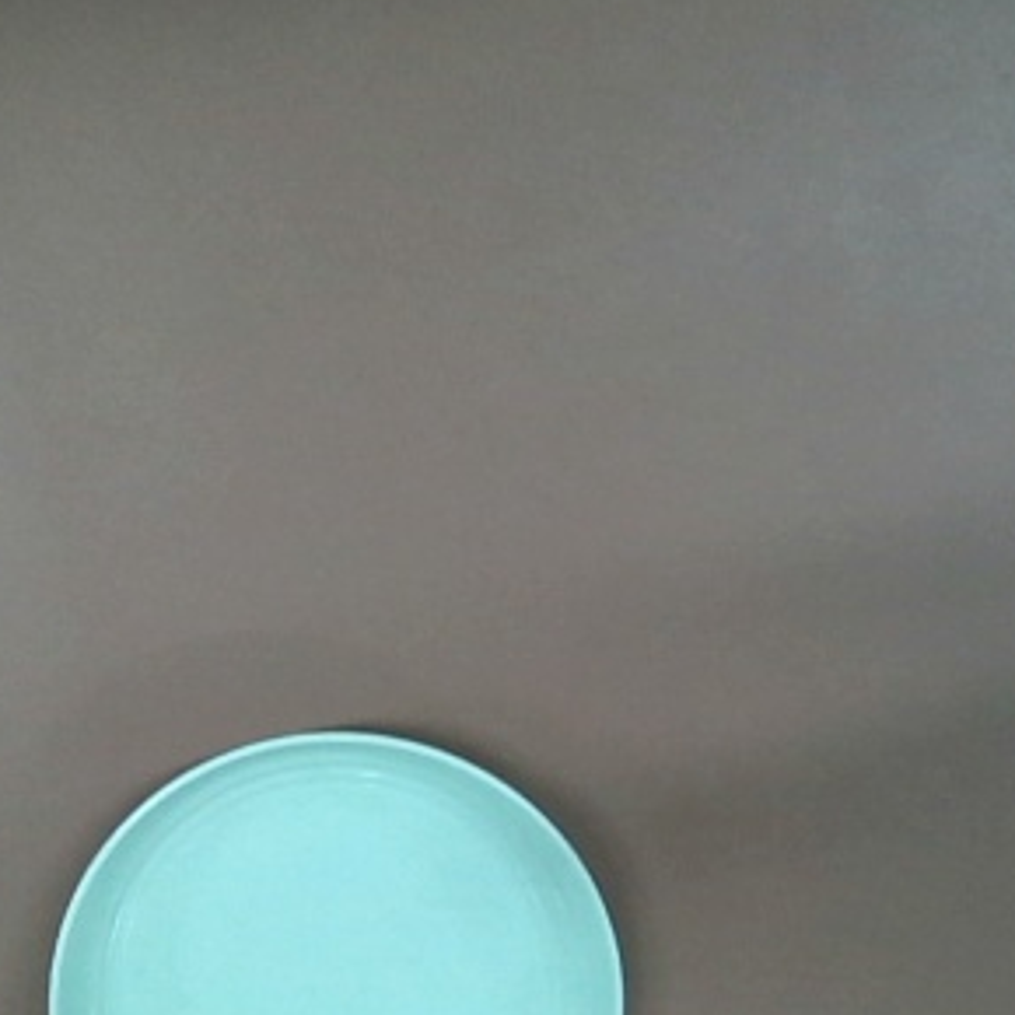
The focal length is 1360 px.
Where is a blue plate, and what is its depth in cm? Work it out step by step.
Pixel: (334, 971)
Edge pixels: (50, 1004), (621, 1004)
Apparent span = 621 − 50 = 571 px
Real span ≈ 19.7 cm
Distance = focal length × real span ÷ apparent span = 1360 × 19.7 ÷ 571 = 46.9 cm
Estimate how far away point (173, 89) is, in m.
0.444
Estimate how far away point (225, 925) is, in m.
0.482
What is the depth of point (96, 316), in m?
0.455
